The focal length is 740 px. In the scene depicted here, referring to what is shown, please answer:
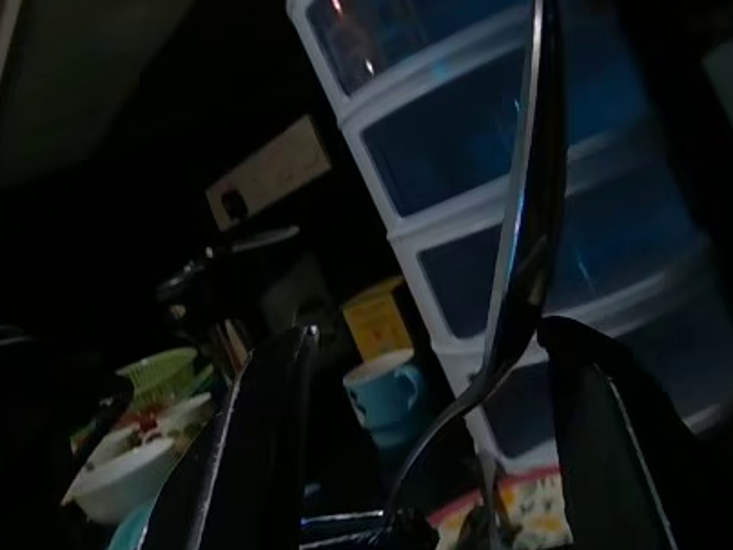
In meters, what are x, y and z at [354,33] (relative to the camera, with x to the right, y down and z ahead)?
(-0.008, -0.171, 0.506)

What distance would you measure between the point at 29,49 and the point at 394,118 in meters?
0.41

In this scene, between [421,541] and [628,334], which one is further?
[628,334]

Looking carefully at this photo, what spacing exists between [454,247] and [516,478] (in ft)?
0.55

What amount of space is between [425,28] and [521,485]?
1.053ft

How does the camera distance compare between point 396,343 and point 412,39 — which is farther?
point 396,343

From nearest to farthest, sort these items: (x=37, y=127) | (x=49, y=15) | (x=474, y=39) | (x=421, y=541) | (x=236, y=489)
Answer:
(x=236, y=489) → (x=421, y=541) → (x=474, y=39) → (x=49, y=15) → (x=37, y=127)

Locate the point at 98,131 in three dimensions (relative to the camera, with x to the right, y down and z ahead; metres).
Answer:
(-0.375, -0.203, 1.021)

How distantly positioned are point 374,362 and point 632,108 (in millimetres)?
392

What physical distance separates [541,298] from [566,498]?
2.7cm

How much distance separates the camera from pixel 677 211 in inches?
21.78

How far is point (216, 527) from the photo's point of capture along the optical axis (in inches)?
2.77

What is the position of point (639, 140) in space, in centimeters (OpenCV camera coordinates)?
(18.2, -9.0, 47.8)

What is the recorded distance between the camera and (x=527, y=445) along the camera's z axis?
1.768 feet

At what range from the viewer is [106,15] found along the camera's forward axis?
69.4 centimetres

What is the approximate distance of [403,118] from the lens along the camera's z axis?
518 mm

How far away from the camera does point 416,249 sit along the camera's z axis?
0.54m

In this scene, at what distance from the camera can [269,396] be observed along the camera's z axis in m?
0.08

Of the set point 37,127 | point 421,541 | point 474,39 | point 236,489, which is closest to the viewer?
point 236,489

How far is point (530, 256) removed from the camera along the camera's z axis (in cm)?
10.1

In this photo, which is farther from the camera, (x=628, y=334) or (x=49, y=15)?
(x=49, y=15)

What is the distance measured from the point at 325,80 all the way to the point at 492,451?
300 mm

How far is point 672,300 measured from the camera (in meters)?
0.47
